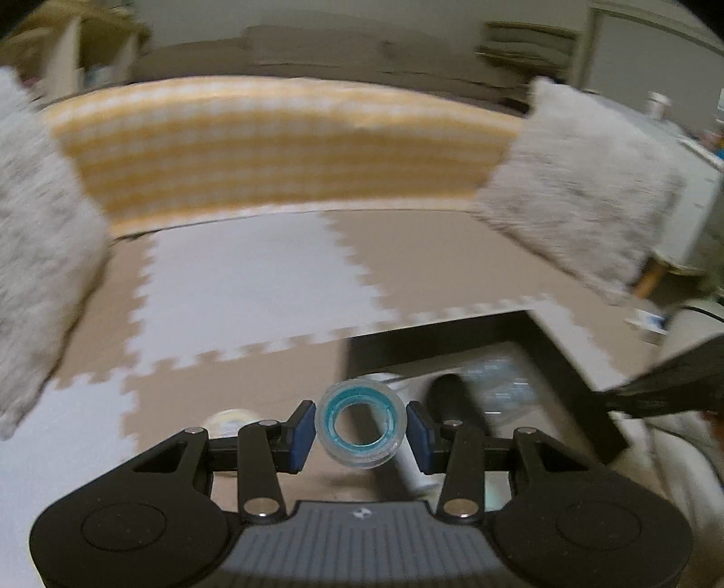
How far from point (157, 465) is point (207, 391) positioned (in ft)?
0.71

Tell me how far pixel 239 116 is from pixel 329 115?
5.12 inches

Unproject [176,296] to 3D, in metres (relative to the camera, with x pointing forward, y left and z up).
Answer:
(0.359, 0.220, 0.040)

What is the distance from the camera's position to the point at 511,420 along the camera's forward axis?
0.29 metres

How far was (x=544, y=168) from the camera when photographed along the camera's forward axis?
0.51m

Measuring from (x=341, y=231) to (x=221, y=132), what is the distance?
24.4 centimetres

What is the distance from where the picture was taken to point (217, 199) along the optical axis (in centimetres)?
48.2

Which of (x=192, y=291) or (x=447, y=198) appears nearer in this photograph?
(x=192, y=291)

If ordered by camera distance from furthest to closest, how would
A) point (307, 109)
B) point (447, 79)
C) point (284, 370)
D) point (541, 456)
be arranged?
point (447, 79) → point (307, 109) → point (284, 370) → point (541, 456)

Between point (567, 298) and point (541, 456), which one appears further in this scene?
point (567, 298)

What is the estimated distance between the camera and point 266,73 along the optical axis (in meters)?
1.11

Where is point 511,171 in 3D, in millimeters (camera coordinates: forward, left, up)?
(568, -296, 312)

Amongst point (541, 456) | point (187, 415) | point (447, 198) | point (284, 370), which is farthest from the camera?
point (447, 198)

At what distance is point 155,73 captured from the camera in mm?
905

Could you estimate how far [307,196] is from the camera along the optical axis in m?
0.54

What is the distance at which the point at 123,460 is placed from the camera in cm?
21.2

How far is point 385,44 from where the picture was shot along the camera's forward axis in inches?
54.46

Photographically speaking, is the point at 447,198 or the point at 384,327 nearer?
the point at 384,327

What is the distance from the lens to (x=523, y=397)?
0.32 m

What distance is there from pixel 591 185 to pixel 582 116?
148 mm

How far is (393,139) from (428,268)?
228 mm

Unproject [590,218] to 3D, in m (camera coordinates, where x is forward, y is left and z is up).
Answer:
(0.475, -0.407, 0.198)

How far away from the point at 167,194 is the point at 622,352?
74.7 centimetres
